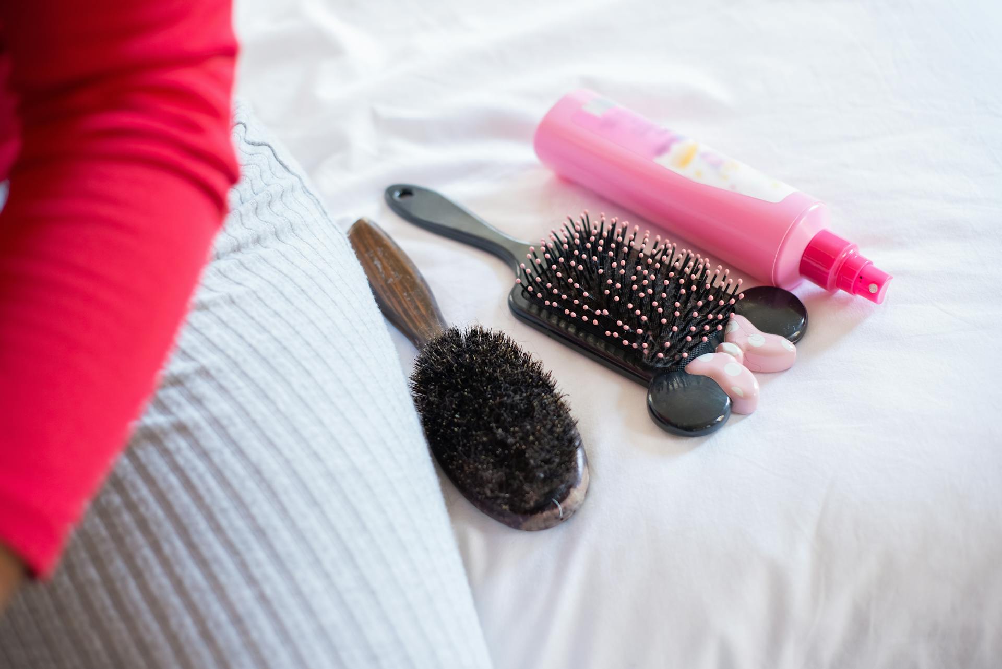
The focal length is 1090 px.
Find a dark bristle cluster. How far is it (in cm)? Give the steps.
Pixel: (631, 287)
Edges: (527, 253), (726, 320)
Size in pixels = √((726 − 527)² + (320 − 253)²) = 210 px
Real size ≈ 11.2 cm
Depth = focal length × real size ÷ size in pixels = 1090 × 11.2 ÷ 210 = 58.1 cm
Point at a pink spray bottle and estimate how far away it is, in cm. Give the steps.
Pixel: (703, 195)
Edges: (544, 117), (887, 285)
Size in pixels = √((887 − 544)² + (285 − 117)²) = 382 px
Real size ≈ 21.7 cm
Depth = focal length × real size ÷ size in pixels = 1090 × 21.7 ÷ 382 = 61.9 cm
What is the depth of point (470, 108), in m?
0.743
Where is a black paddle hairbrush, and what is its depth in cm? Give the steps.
Pixel: (623, 301)
Edges: (386, 190), (779, 368)
Size in pixels = √((779 − 386)² + (368 − 190)²) = 431 px
Real size ≈ 23.1 cm
Depth = focal length × real size ÷ size in pixels = 1090 × 23.1 ÷ 431 = 58.4 cm
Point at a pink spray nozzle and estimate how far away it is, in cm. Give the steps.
Pixel: (843, 267)
Edges: (807, 247), (886, 291)
Size in pixels = √((886 − 807)² + (291 − 247)²) = 90 px
Real size ≈ 4.8 cm
Depth = focal length × real size ÷ size in pixels = 1090 × 4.8 ÷ 90 = 58.1 cm
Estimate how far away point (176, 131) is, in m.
0.433
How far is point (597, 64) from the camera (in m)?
0.765
